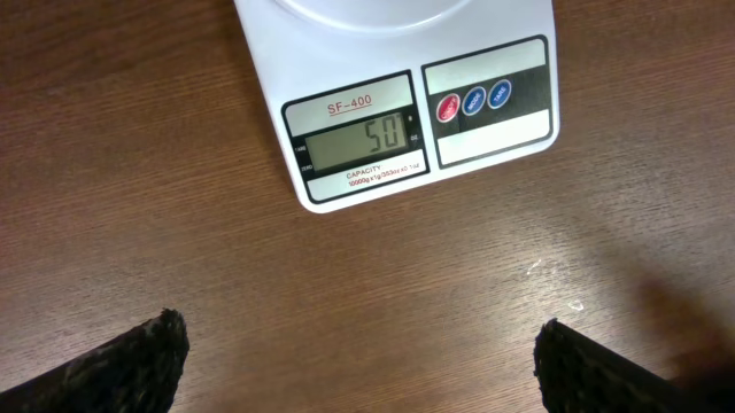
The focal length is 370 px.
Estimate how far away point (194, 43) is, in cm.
19.4
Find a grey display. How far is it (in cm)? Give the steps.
Location: (373, 137)
Edge pixels: (310, 154), (404, 128)
Apparent span = √((404 - 310)² + (154 - 128)²) = 98 px
Real span ≈ 5.1 cm
Distance = focal length · real span / apparent span = 370 · 5.1 / 98 = 19.3 cm
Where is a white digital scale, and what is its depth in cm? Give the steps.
Location: (409, 84)
Edge pixels: (268, 106), (558, 106)
Apparent span = 558 - 268 = 290 px
Real span ≈ 15.6 cm
Distance = focal length · real span / apparent span = 370 · 15.6 / 290 = 19.9 cm
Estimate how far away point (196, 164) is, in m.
0.21
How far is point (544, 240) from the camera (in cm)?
24.0
